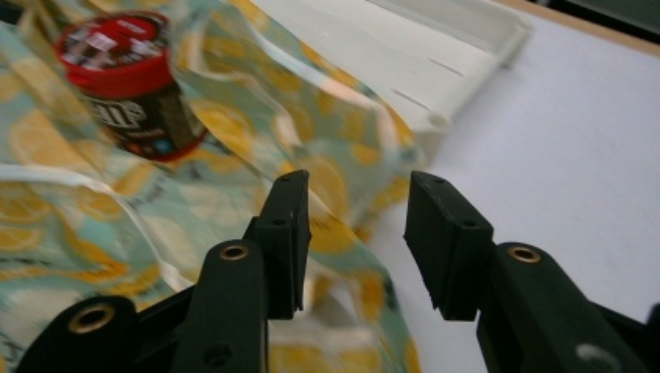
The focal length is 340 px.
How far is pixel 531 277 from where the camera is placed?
0.062 m

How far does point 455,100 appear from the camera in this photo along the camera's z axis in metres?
0.280

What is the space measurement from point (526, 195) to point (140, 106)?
25.2 cm

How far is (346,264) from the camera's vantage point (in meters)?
0.163

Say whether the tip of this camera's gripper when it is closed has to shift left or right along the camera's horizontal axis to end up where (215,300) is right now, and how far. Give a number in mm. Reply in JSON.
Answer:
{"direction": "left", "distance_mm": 28}

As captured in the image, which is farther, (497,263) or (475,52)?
(475,52)

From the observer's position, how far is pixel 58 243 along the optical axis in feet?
0.604

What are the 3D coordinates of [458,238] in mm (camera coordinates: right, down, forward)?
(28, 12, 74)

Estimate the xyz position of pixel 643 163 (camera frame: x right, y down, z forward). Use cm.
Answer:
(23.9, -1.7, 25.6)

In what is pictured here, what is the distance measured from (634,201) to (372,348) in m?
0.218

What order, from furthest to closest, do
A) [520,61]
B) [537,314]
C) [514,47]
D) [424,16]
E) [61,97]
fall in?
[424,16], [520,61], [514,47], [61,97], [537,314]

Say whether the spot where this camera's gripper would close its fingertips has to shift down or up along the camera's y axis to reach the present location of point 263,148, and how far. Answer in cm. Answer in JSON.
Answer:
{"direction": "up", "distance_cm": 2.7}

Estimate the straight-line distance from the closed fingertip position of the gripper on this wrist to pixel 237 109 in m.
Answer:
0.105

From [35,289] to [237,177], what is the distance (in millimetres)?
115

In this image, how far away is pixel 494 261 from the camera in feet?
0.232

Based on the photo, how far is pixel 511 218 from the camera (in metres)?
0.220

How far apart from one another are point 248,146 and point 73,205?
0.351 feet

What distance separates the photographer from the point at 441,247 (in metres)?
0.080

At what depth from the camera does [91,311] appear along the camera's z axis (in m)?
0.058

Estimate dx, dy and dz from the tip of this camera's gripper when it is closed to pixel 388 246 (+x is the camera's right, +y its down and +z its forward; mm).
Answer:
(27, 30, 91)

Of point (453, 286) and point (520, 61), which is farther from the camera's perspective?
point (520, 61)

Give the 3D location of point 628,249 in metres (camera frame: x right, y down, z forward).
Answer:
(0.188, 0.040, 0.212)

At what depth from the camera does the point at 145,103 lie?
191 millimetres

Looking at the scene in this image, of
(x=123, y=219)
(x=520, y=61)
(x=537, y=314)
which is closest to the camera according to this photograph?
(x=537, y=314)

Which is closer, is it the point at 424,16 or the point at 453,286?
the point at 453,286

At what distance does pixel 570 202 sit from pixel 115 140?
11.93 inches

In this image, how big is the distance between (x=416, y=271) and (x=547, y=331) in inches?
5.86
